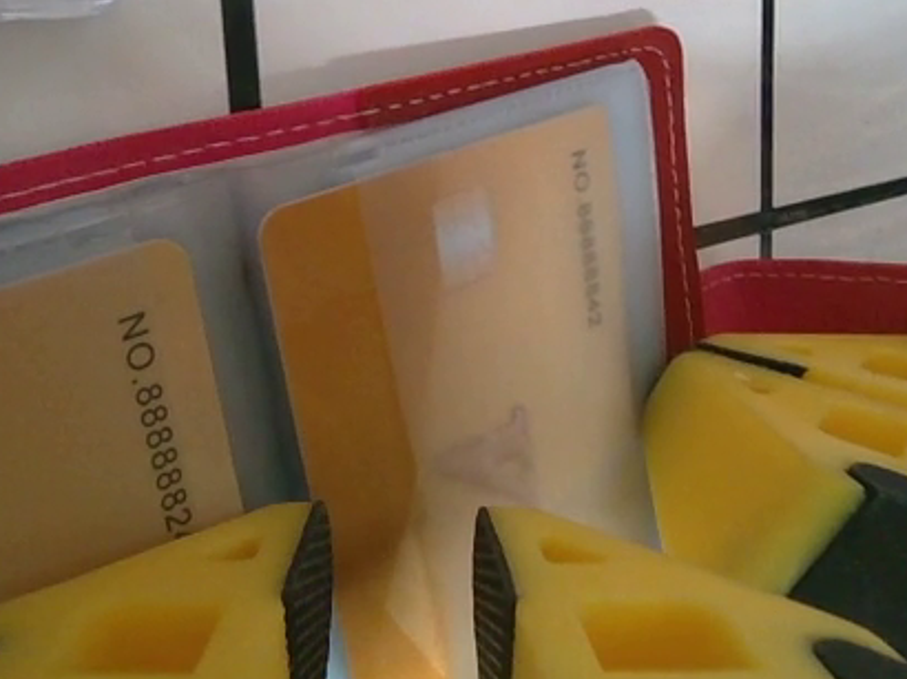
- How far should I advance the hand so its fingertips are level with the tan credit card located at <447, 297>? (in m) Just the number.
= 0.018
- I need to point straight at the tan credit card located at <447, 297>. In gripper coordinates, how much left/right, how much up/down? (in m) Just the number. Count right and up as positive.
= [0.005, 0.020]
